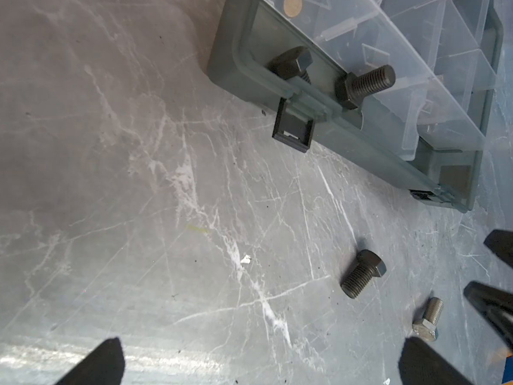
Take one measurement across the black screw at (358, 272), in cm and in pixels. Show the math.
Physical span ≈ 4.1 cm
Edge pixels: (341, 287), (378, 257)
Span in the image = √((378 - 341)² + (287 - 257)²) = 48 px
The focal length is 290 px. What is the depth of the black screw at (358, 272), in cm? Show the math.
Distance = focal length × physical span / span in the image = 290 × 4.1 / 48 = 24.8 cm
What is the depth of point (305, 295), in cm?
23.7
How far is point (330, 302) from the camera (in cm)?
25.6
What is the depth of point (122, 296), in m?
0.16
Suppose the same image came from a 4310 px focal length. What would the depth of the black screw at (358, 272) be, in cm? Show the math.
Distance = focal length × physical span / span in the image = 4310 × 4.1 / 48 = 368.1 cm
